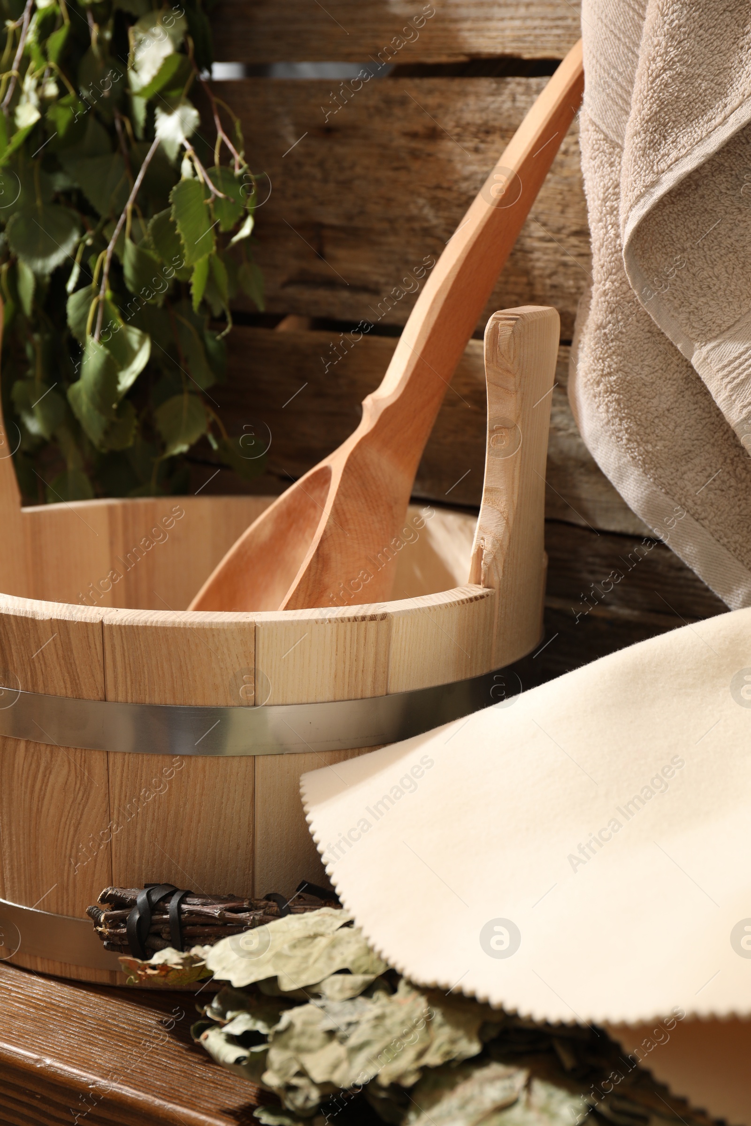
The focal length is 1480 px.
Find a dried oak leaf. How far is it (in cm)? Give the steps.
Location: (368, 1043)
Endpoints: (267, 1065), (499, 1014)
Size in pixels = sqrt((499 - 267)^2 + (1065 - 1014)^2) = 238 px
Actual size: about 8.9 cm
Distance from the camera = focal length * actual size / size in pixels = 1480 * 8.9 / 238 = 55.3 cm
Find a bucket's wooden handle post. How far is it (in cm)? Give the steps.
Location: (517, 474)
Endpoints: (507, 663), (524, 308)
Size in pixels = sqrt((524 - 507)^2 + (663 - 308)^2) = 355 px
Actual size: about 16.7 cm
Distance from the camera = focal length * actual size / size in pixels = 1480 * 16.7 / 355 = 69.6 cm
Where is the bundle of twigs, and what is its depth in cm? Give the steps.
Location: (197, 916)
Endpoints: (94, 924), (337, 903)
Size in pixels = sqrt((337 - 94)^2 + (924 - 903)^2) = 244 px
Actual size: about 10.3 cm
Distance from the camera = focal length * actual size / size in pixels = 1480 * 10.3 / 244 = 62.5 cm
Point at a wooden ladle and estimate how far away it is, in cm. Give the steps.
Location: (401, 407)
Endpoints: (275, 609), (581, 51)
Size in pixels = sqrt((581 - 275)^2 + (609 - 51)^2) = 636 px
Actual size: about 33.7 cm
Distance from the camera = focal length * actual size / size in pixels = 1480 * 33.7 / 636 = 78.4 cm
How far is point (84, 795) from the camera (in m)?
0.644
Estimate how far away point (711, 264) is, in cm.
65.9
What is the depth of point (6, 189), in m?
0.935
